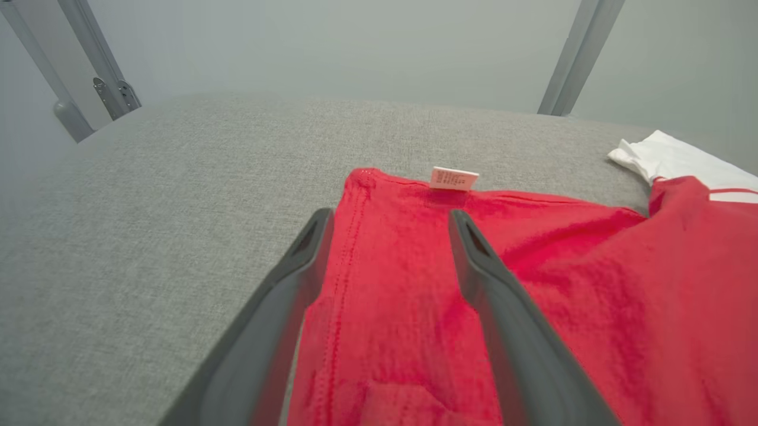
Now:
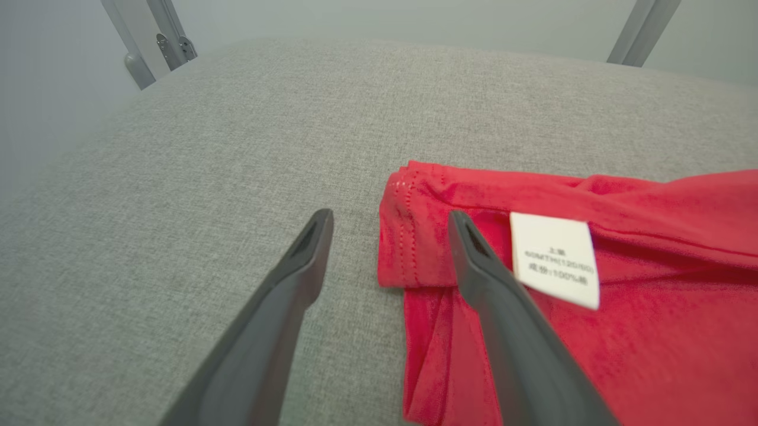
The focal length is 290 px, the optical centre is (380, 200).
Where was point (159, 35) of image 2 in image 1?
[95, 79]
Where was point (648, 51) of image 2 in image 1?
[573, 102]
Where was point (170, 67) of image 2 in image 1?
[110, 111]
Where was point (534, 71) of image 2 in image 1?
[456, 143]
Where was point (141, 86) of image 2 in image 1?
[75, 136]
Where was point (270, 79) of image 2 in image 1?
[187, 154]
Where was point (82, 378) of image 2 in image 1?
out of view
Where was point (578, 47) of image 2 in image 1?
[511, 99]
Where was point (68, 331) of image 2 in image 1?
out of view
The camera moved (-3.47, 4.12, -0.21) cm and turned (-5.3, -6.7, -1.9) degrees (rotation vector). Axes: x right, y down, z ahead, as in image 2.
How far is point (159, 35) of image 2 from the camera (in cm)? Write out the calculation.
Same point in image 1: (95, 79)
Lens distortion: too large to triangulate
Depth by eye ~ 68.0 cm
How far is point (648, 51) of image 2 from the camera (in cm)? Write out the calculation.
Same point in image 1: (573, 102)
Lens distortion: too large to triangulate
Depth by eye ~ 52.6 cm
